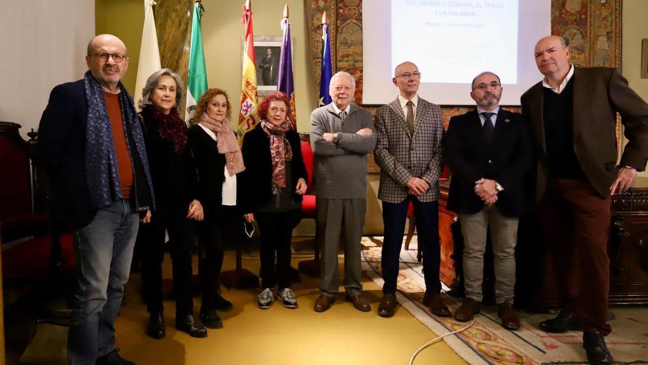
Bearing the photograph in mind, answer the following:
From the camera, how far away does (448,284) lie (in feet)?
10.3

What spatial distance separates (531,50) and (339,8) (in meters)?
2.23

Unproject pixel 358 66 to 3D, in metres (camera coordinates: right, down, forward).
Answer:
(0.38, -1.27, 4.82)

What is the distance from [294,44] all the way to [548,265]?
3403 millimetres

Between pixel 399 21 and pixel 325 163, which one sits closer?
pixel 325 163

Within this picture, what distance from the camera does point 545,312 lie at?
271 centimetres

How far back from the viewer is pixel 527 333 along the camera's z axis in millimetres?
2402

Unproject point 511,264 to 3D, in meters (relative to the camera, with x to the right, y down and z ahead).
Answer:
(1.07, 0.47, 2.51)

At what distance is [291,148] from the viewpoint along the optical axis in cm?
279

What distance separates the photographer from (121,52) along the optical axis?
5.66ft

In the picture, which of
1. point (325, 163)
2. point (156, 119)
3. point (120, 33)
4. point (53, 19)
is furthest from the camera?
point (120, 33)

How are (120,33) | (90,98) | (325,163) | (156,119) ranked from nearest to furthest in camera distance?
(90,98) < (156,119) < (325,163) < (120,33)

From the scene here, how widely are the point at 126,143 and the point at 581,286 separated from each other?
2238 millimetres

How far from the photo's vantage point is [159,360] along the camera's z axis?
2.07 meters

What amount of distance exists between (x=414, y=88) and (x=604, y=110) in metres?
0.99

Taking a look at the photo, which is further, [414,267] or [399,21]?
[399,21]

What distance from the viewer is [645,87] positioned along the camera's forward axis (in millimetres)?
5168

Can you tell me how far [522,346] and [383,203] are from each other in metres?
1.08

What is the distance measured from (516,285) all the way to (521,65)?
317cm

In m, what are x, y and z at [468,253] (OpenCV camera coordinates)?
(0.85, 0.42, 2.58)

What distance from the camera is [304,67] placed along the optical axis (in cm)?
488

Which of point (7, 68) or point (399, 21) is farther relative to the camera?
point (399, 21)

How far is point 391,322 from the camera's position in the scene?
2.57 m
